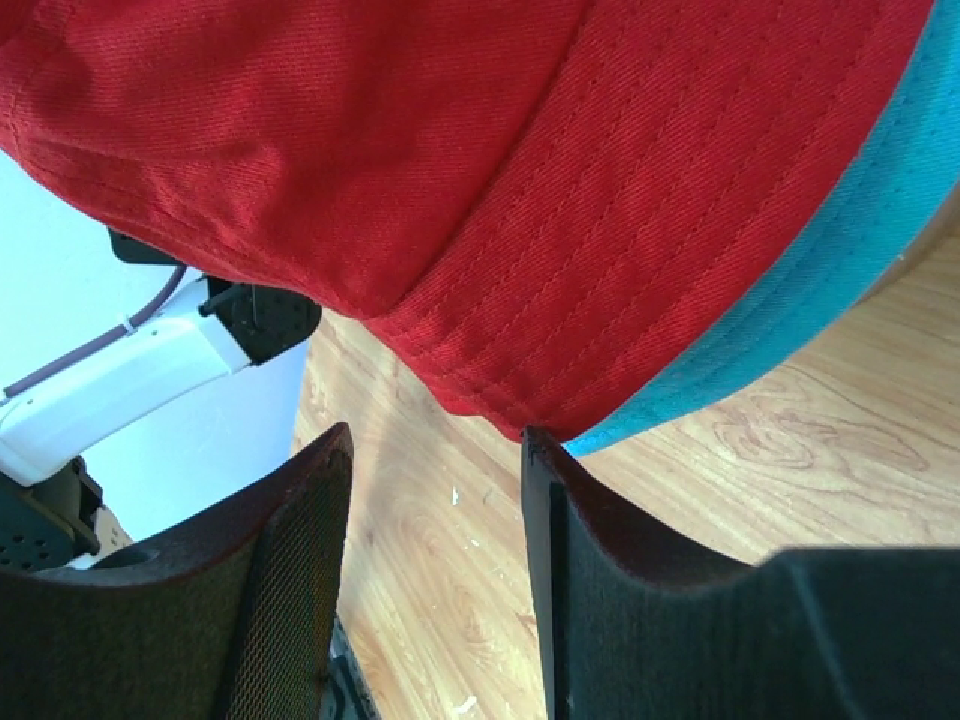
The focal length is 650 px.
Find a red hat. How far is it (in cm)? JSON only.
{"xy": [525, 176], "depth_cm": 11.7}
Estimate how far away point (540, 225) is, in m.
0.121
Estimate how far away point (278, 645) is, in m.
0.090
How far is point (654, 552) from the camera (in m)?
0.076
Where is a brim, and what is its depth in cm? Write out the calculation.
Pixel: (707, 113)
Opposite edges: (542, 99), (771, 264)
Span in pixels = sqrt((771 - 542)**2 + (264 - 99)**2) = 282 px
Physical span ~ 4.9 cm
Depth = focal length * physical span / span in pixels = 650 * 4.9 / 282 = 11.3 cm
